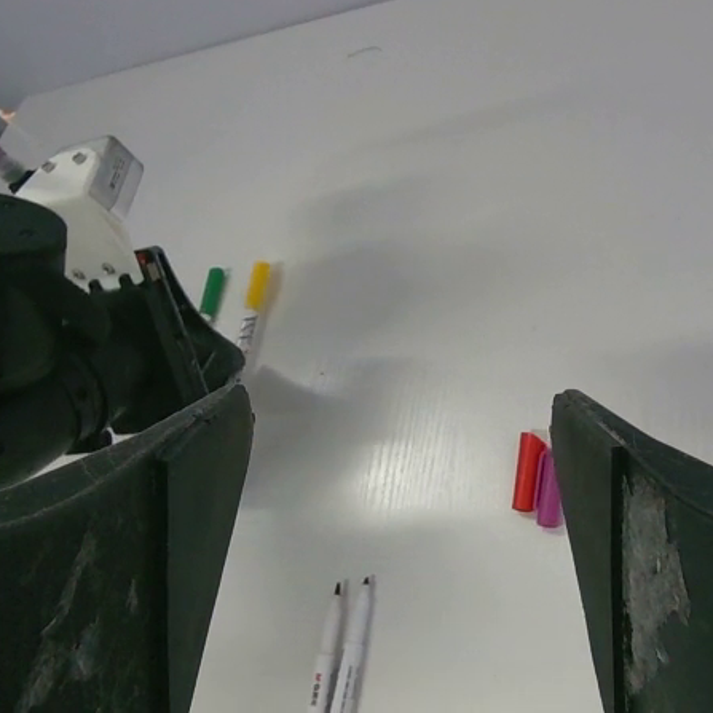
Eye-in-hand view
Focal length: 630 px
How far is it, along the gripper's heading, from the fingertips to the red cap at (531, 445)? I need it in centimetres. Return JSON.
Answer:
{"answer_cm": 8.5}
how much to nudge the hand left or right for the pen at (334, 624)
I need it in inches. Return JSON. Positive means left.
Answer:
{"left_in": 1.8}
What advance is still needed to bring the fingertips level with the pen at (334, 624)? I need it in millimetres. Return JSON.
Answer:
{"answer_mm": 8}
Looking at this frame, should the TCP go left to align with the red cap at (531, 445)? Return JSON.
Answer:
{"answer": false}
